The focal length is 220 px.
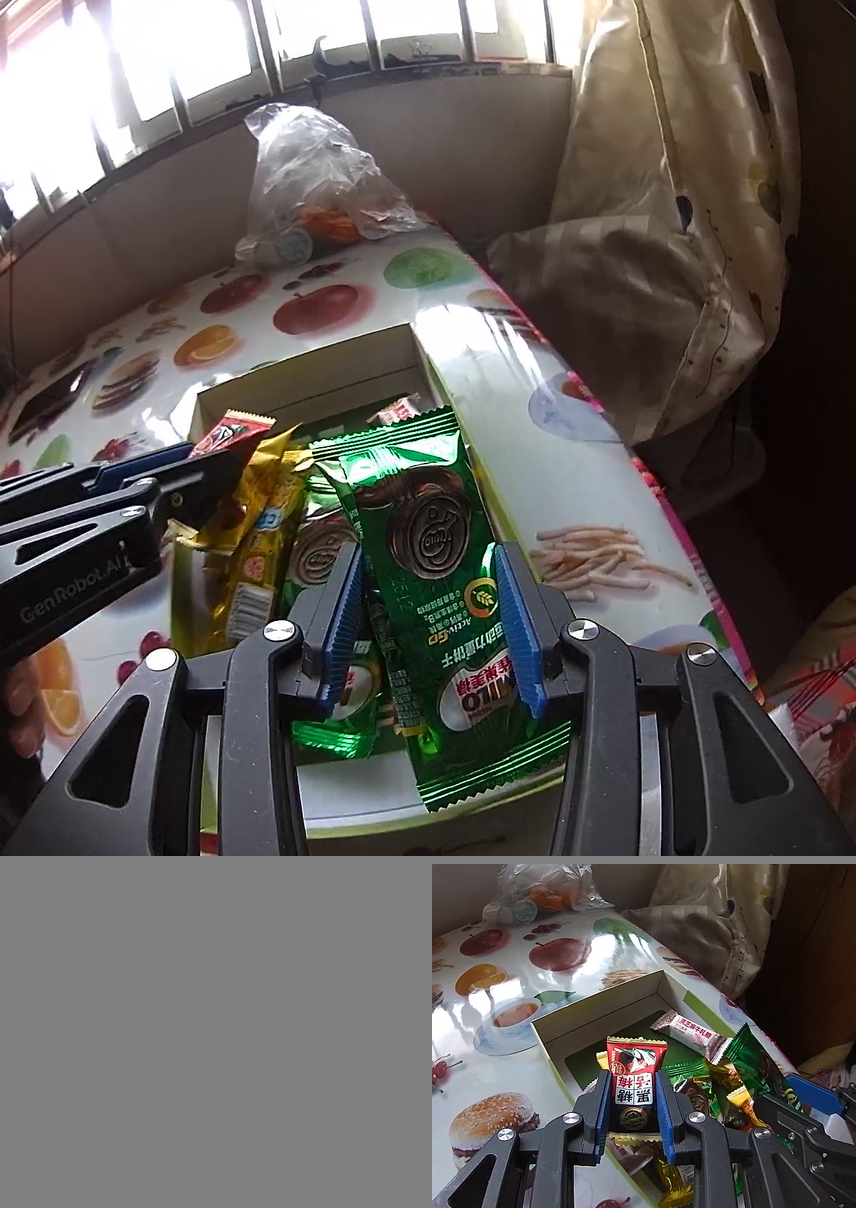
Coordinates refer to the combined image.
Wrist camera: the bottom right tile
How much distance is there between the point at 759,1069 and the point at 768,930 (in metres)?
0.540

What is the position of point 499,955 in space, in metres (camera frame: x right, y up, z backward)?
(-0.206, 0.112, -0.244)

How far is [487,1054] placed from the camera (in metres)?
0.164

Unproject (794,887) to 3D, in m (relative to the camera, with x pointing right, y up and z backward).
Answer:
(0.481, 0.445, -0.429)

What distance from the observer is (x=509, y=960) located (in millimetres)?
242

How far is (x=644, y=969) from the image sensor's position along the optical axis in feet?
0.896

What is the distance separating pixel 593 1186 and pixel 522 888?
1.347 ft

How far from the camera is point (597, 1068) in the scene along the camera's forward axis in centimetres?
18.1

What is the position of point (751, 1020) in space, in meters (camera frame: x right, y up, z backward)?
(0.139, 0.018, -0.257)

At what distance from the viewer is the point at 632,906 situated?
559mm

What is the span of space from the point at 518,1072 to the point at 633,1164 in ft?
0.397

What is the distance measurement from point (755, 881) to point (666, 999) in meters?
0.472

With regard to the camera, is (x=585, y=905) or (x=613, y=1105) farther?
(x=585, y=905)

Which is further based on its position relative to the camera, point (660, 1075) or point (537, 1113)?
point (537, 1113)

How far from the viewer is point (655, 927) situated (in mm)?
516

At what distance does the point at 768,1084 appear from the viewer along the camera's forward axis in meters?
0.128

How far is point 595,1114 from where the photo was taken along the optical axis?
0.270 feet

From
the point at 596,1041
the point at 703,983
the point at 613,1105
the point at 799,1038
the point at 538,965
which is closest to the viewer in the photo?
the point at 613,1105

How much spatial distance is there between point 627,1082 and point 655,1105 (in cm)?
2.0

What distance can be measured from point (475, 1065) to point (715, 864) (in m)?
0.704

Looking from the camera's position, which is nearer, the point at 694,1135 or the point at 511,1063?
the point at 694,1135

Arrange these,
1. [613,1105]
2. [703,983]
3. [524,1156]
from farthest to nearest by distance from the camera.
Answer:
[703,983] > [613,1105] > [524,1156]

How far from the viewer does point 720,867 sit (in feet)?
1.350
